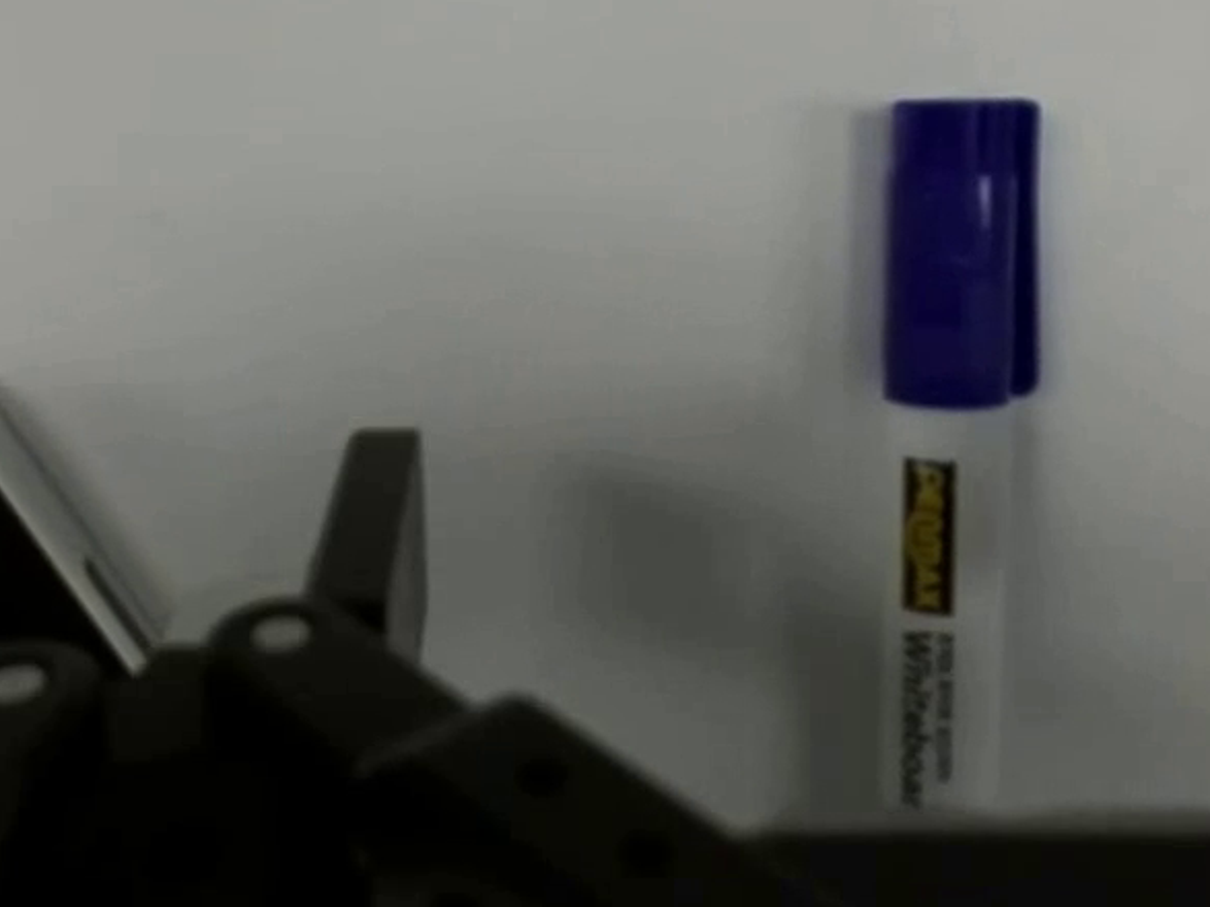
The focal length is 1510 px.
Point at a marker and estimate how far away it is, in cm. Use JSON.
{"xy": [963, 184], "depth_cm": 18.0}
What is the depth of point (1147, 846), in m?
0.095
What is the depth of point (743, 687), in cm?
20.1
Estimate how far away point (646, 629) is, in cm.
20.0
